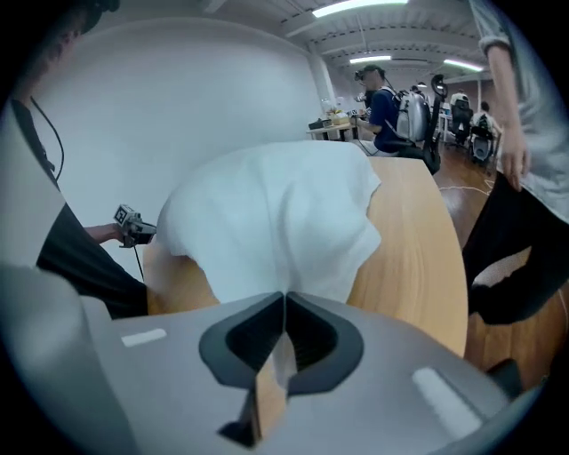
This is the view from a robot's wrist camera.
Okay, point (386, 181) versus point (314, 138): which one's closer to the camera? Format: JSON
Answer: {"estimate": "point (386, 181)"}
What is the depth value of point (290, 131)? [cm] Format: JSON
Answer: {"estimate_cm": 210.3}
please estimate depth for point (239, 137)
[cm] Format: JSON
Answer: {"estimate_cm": 138.5}
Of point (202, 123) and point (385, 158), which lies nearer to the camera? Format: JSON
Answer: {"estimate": "point (385, 158)"}
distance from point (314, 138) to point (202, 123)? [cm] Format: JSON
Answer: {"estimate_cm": 250.6}
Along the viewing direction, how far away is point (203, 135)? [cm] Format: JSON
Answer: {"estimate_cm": 104.9}
